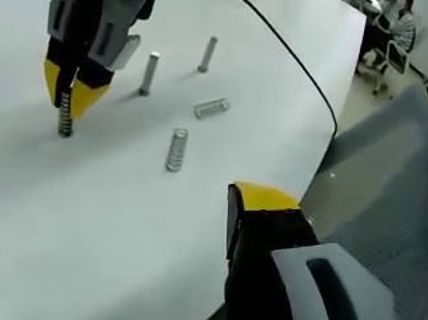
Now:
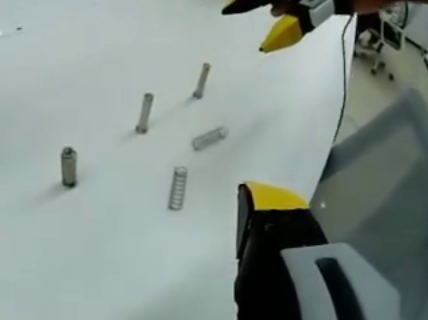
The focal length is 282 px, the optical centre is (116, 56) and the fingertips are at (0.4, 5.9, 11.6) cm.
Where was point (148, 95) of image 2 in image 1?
[153, 56]
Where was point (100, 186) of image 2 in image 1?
[98, 140]
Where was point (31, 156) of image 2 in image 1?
[28, 109]
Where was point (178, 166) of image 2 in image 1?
[177, 127]
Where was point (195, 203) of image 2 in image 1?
[194, 168]
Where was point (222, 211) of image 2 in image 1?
[218, 178]
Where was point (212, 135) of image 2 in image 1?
[214, 105]
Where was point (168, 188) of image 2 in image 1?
[167, 149]
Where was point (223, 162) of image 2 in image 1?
[224, 131]
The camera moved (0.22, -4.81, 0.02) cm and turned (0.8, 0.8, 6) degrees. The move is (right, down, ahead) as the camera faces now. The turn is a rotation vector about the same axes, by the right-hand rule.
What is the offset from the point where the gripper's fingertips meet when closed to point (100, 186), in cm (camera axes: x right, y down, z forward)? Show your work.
Match in image 1: (98, 140)
Lens distortion: too large to triangulate
Estimated depth ≈ 28.0 cm
Right of the camera ≈ -1.7 cm
Down from the camera ≈ 13.9 cm
Offset = (right, down, depth) - fingertips = (-1.7, 13.9, 28.0) - (0.4, 5.9, 11.6) = (-2.1, 8.0, 16.4) cm
Between the fingers? no
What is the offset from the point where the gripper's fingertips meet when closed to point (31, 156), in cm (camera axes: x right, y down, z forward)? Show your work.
Match in image 1: (28, 109)
Lens distortion: too large to triangulate
Estimated depth ≈ 30.3 cm
Right of the camera ≈ -9.9 cm
Down from the camera ≈ 11.6 cm
Offset = (right, down, depth) - fingertips = (-9.9, 11.6, 30.3) - (0.4, 5.9, 11.6) = (-10.3, 5.7, 18.7) cm
Between the fingers? no
